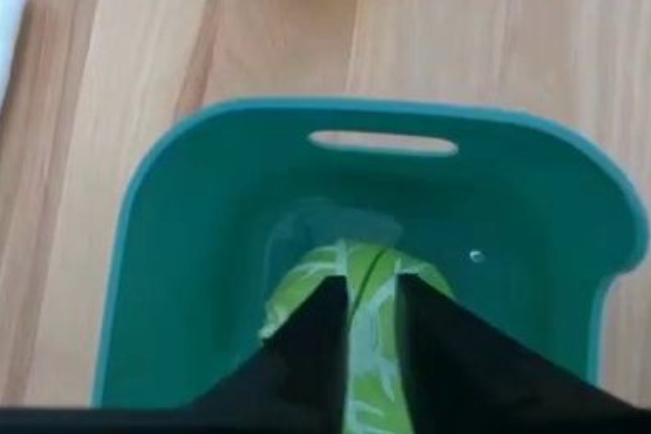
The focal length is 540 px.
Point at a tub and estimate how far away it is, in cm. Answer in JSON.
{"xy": [183, 219], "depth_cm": 12.7}
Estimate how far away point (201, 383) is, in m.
0.145
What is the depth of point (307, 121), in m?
0.114
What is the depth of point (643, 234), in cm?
9.7
